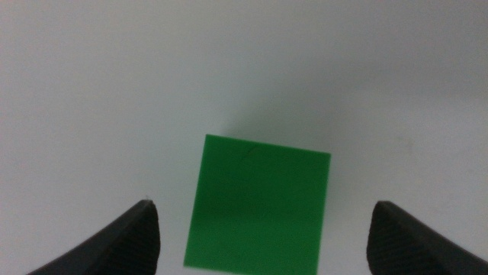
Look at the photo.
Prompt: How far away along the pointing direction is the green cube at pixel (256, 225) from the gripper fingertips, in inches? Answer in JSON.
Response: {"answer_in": 0.5}

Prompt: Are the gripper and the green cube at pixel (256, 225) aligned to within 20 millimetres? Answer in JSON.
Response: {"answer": true}

